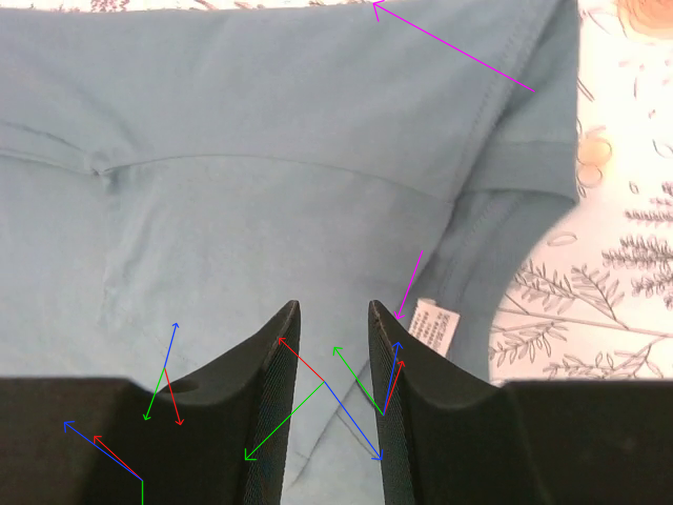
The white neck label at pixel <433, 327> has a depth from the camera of 21.3 cm.
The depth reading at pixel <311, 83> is 22.0 cm.
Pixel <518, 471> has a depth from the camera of 3.3 cm.
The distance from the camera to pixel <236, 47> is 23.5 cm.
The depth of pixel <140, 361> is 30.7 cm.
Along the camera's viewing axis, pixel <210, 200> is 25.7 cm out.
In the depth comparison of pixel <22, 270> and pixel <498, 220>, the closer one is pixel <498, 220>.
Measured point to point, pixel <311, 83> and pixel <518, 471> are 21.8 cm apart.
